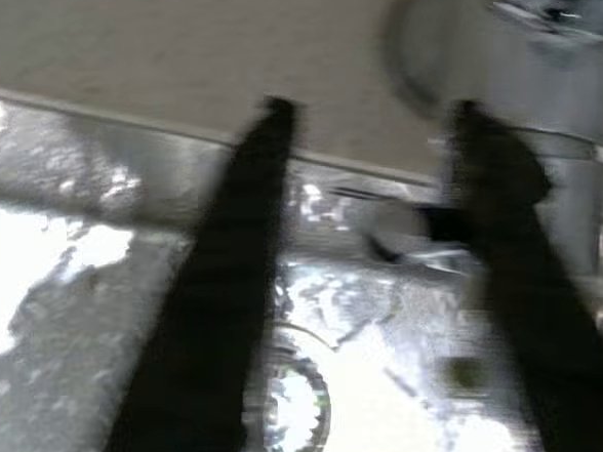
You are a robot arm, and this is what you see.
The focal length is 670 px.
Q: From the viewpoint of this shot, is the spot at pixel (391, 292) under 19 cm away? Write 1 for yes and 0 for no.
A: 0
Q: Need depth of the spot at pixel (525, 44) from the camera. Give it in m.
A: Approx. 0.161 m.
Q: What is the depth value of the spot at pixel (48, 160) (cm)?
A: Approx. 29.6 cm.
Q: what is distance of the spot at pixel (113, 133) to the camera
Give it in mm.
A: Approx. 235 mm.
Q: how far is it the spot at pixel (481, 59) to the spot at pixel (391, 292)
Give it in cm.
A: Approx. 28.4 cm.
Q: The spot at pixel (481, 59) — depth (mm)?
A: Approx. 168 mm.
